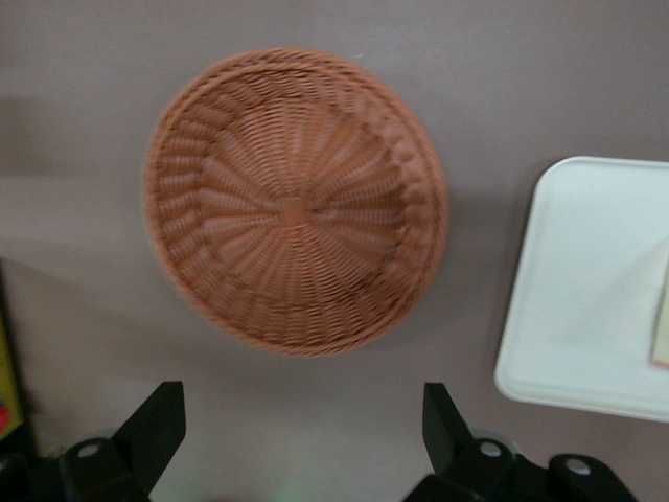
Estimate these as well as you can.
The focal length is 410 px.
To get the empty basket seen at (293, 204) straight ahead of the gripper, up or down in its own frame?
For pointing at the empty basket seen at (293, 204), the required vertical shift in the end effector's frame is up.
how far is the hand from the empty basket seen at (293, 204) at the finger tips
Straight-line range from the fingertips to the empty basket seen at (293, 204): 27.7 cm.
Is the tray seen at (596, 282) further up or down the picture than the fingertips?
In the picture, the tray seen at (596, 282) appears further up.
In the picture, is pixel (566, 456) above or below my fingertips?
In the picture, pixel (566, 456) is below the fingertips.
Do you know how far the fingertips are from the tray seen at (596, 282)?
The tray seen at (596, 282) is located 36.5 cm from the end effector's fingertips.
